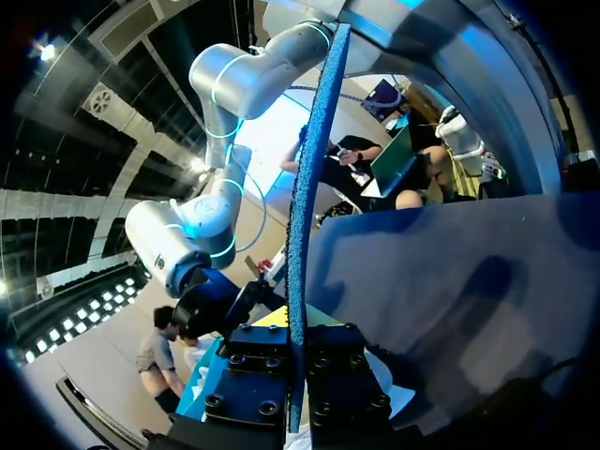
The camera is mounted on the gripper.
in the picture how much farther away point 427,90 is than point 194,310
a: 2689 mm b: 1267 mm
=> b
in the picture how much farther away point 272,201 is than the insole at 307,207
a: 2164 mm b: 4399 mm
=> a
in the picture how much farther away point 229,108 is than point 428,365
a: 156 mm b: 237 mm c: 103 mm
=> a
what is distance of point 160,102 to the camera
a: 1433 mm b: 669 mm c: 3072 mm
=> c
Quick check: how far is the insole at 307,207 from point 427,90?
a: 1324 mm b: 2502 mm
=> b
